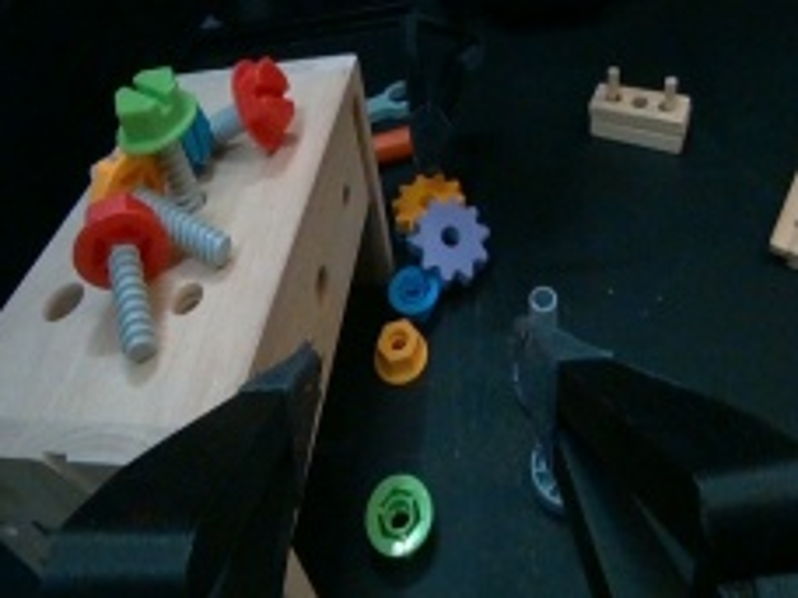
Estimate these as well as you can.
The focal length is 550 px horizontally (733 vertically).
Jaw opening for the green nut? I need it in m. 0.034 m
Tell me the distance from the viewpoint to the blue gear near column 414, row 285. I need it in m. 0.374 m
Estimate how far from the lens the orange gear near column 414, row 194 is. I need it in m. 0.416 m
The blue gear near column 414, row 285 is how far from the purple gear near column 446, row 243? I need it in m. 0.039 m
